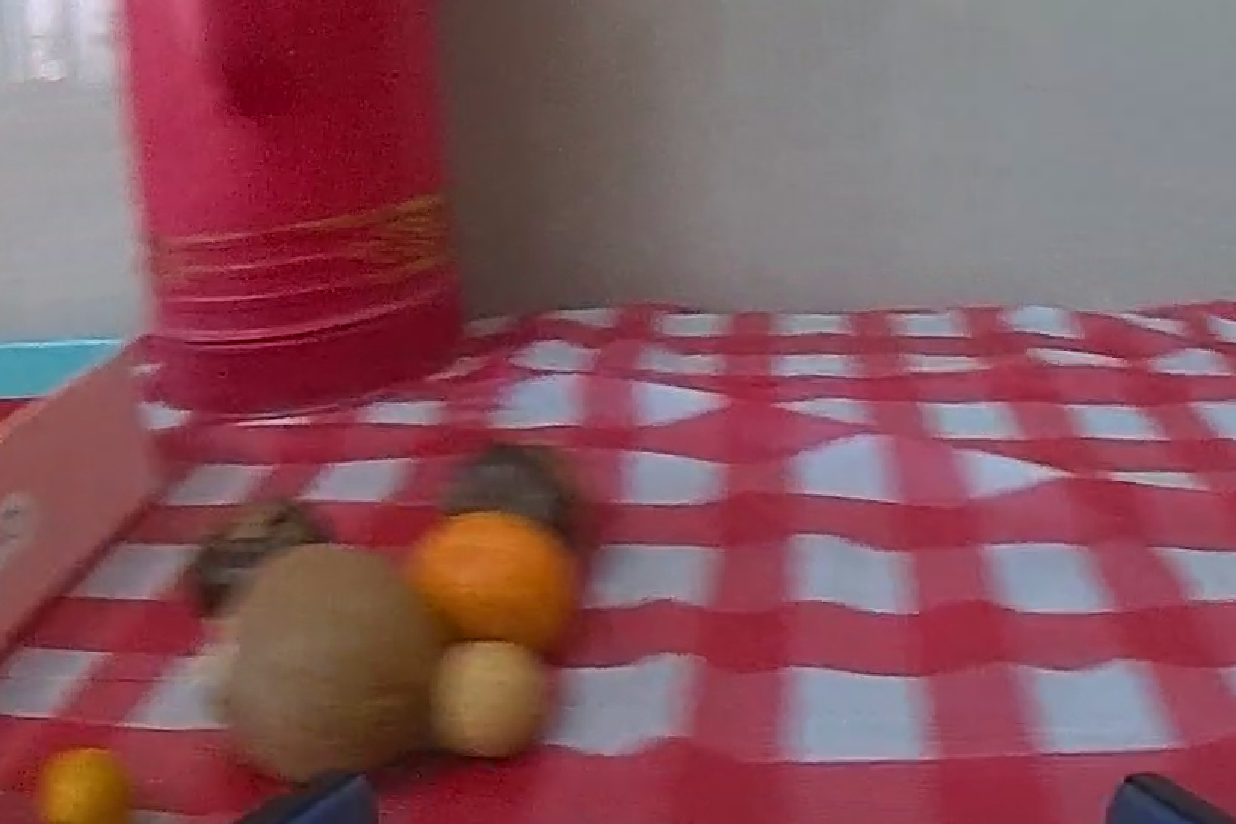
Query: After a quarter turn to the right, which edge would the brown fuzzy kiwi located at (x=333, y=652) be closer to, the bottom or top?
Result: top
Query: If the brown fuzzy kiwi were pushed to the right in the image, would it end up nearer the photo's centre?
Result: yes
